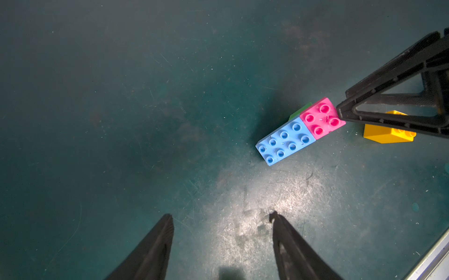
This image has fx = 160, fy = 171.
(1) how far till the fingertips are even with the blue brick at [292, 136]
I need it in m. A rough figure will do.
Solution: 0.09 meters.
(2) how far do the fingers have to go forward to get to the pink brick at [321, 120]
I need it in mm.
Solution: 89 millimeters.
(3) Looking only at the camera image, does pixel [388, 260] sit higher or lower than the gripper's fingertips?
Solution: Lower.
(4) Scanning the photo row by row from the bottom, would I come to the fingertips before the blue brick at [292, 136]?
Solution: Yes.
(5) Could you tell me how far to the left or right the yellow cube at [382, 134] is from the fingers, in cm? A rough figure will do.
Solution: Right 22 centimeters.
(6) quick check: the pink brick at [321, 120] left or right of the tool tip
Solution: Right.
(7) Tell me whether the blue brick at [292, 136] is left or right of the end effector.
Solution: Right.
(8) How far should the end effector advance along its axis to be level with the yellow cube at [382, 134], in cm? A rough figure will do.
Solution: 13 centimeters.
